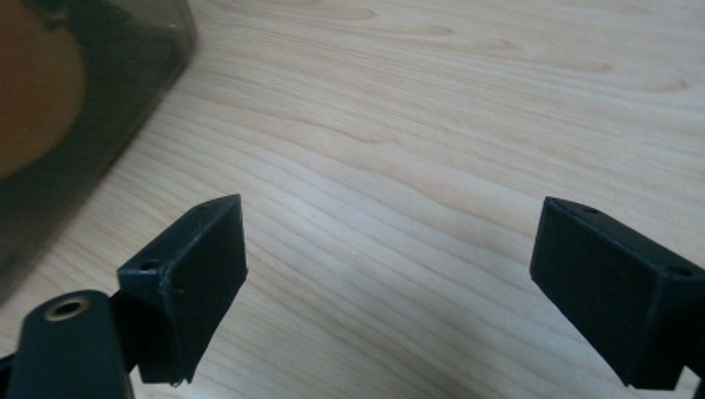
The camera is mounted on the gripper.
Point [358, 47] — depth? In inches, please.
About 8.2 in.

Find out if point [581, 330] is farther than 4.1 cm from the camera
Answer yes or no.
yes

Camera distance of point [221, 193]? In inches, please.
Depth: 6.3 in.

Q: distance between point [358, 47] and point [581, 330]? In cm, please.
About 18.1 cm apart.

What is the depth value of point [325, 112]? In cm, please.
18.2 cm or so.

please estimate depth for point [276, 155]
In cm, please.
Maybe 17.0 cm.

